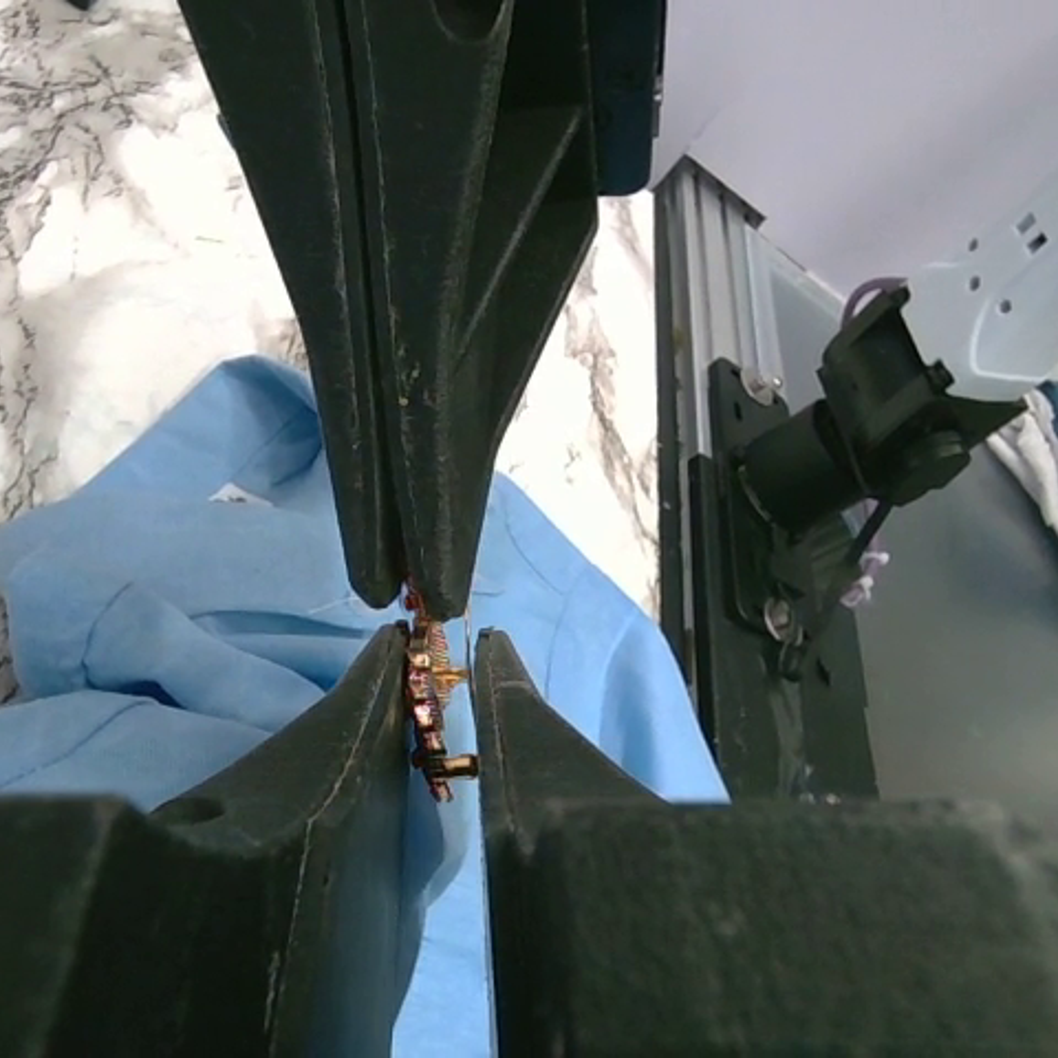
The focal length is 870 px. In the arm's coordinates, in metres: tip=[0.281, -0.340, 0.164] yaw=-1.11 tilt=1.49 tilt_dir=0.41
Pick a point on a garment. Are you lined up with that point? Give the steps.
Garment: pixel (164, 644)
Where the gripper would land, going straight down: (187, 839)
Gap right in the picture ≈ -0.037 m
Gap up in the picture ≈ 0.012 m
Picture right, in the arm's axes = (cos(yaw), sin(yaw)) = (cos(-1.11), sin(-1.11)) = (0.445, -0.896)
Picture up, in the arm's axes = (-sin(yaw), cos(yaw)) = (0.896, 0.445)
Move = gap right * picture right + gap up * picture up = -0.037 * (0.445, -0.896) + 0.012 * (0.896, 0.445) = (-0.006, 0.038) m
Target = tip + move = (0.281, -0.340) + (-0.006, 0.038) = (0.275, -0.302) m
Distance to move = sqrt((-0.006)^2 + 0.038^2) = 0.038 m
Lined up (within 0.02 m)? 0.038 >= 0.02, so no
